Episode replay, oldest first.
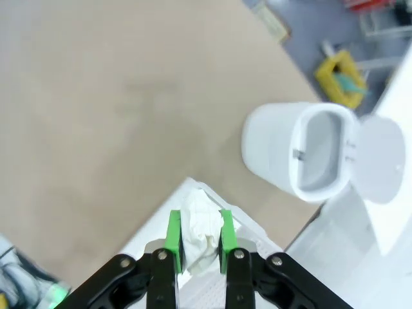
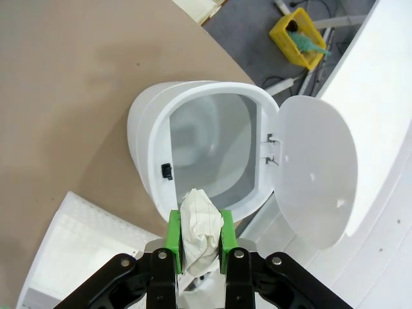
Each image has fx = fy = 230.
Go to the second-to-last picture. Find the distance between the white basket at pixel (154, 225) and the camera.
14.6 in

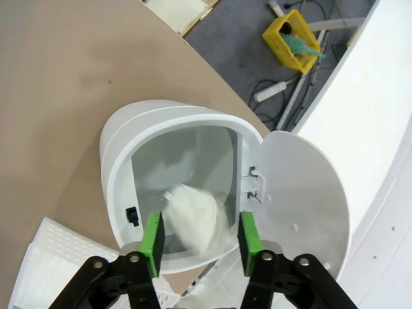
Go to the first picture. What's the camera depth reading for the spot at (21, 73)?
10.3 in

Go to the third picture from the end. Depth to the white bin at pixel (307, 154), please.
15.4 in

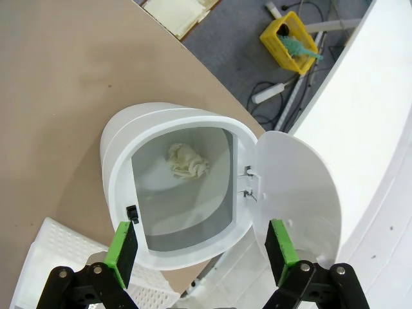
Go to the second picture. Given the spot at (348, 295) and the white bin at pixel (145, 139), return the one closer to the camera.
the white bin at pixel (145, 139)

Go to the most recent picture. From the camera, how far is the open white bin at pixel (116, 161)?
5.8 in

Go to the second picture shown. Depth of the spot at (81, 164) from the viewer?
10.7 in

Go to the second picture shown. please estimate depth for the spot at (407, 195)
36.2 in

